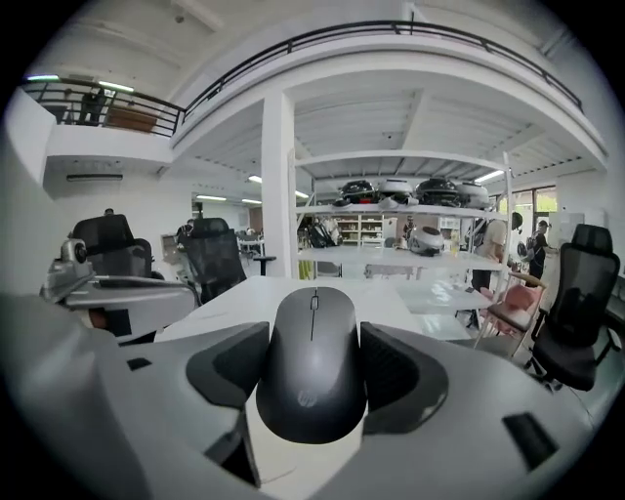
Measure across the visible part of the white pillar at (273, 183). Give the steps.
True span ~ 28.7 cm
Endpoints: (261, 184), (294, 183)
Apparent span = sqrt((294 - 261)**2 + (184 - 183)**2) = 33 px
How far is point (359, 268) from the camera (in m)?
3.049
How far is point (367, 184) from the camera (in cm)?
114.0
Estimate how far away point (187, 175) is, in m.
2.943
